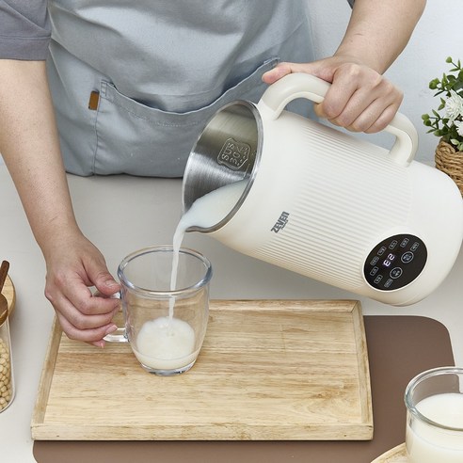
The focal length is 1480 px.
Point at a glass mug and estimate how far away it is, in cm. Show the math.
Location: (164, 308)
Edge pixels: (163, 375), (165, 247)
Size in pixels = √((165 − 163)² + (375 − 247)²) = 128 px
Real size ≈ 11.5 cm
Distance from the camera = focal length × real size / size in pixels = 1480 × 11.5 / 128 = 133.0 cm
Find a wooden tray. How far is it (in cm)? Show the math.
Location: (223, 382)
Edge pixels: (37, 402), (367, 365)
Size in pixels = √((367 − 37)² + (402 − 365)²) = 332 px
Real size ≈ 29.6 cm
Distance from the camera = focal length × real size / size in pixels = 1480 × 29.6 / 332 = 132.0 cm
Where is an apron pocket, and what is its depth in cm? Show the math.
Location: (157, 129)
Edge pixels: (95, 153), (264, 87)
Size in pixels = √((264 − 95)² + (153 − 87)²) = 181 px
Real size ≈ 19.9 cm
Distance from the camera = focal length × real size / size in pixels = 1480 × 19.9 / 181 = 162.7 cm
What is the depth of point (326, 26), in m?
1.836
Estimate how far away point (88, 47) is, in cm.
155.3
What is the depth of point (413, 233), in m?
1.281
